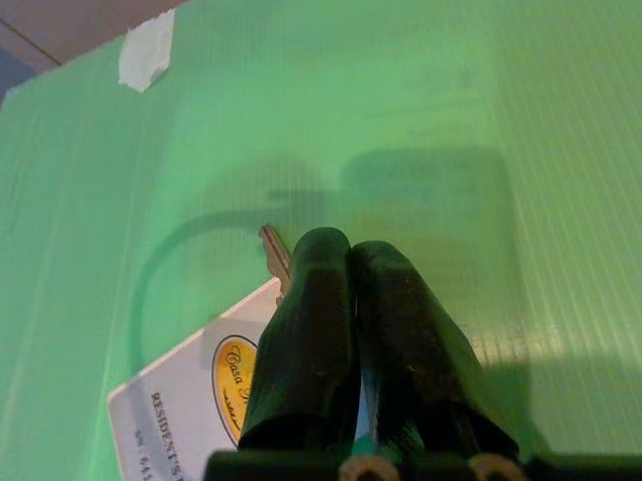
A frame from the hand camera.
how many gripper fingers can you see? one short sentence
There are two gripper fingers in view.
In this picture, how far from the camera is the small metal key located at [273, 255]?
133 mm
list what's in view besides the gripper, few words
metal key, white card with yellow oval logo, green ribbed sheet, white tape-like scrap
If you measured straight from the point at [577, 428] to the point at [217, 163] with a ruler, what would you get?
143 mm
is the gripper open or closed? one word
Closed
